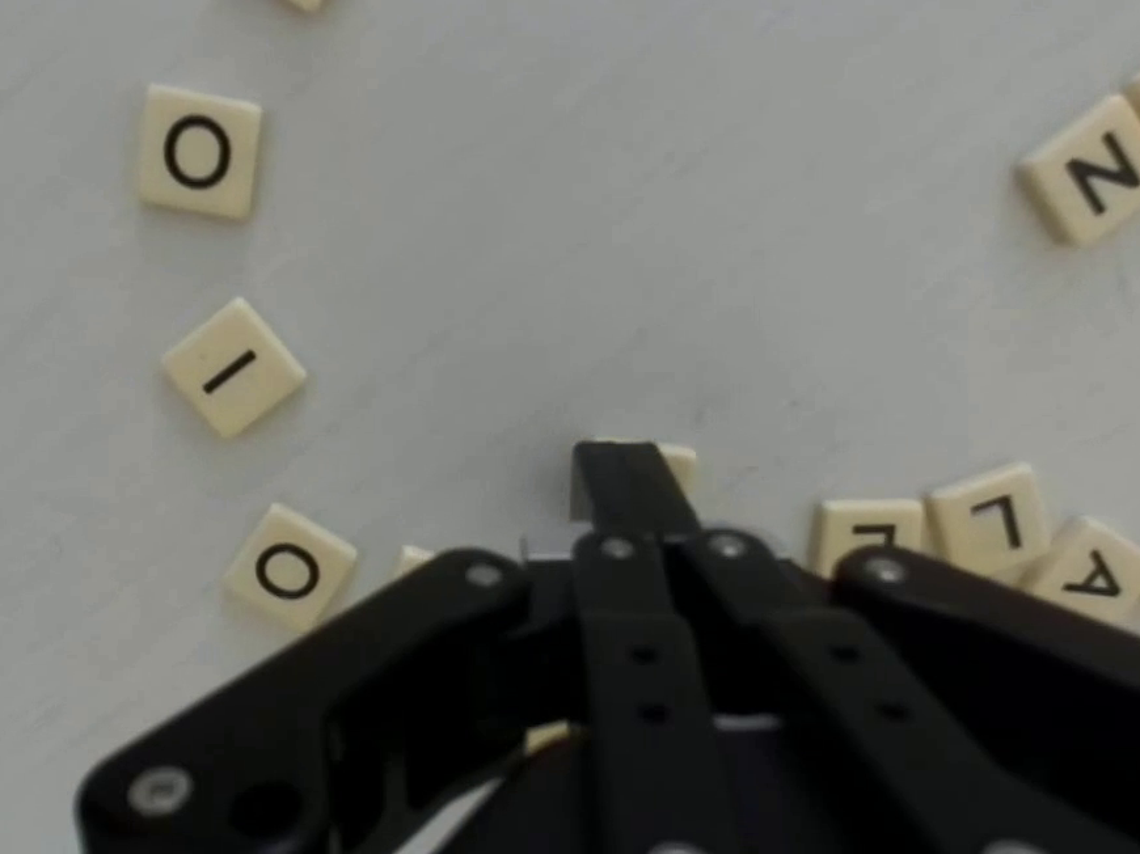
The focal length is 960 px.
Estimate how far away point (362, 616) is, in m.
0.112
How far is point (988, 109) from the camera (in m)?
0.164
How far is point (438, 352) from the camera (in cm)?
17.0
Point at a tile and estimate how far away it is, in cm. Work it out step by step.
Location: (199, 153)
Edge pixels: (139, 141), (257, 163)
Span in pixels = √((257 − 139)² + (163 − 141)²) = 120 px
Physical span ≈ 1.9 cm
Distance = focal length × physical span / span in pixels = 960 × 1.9 / 120 = 15.2 cm
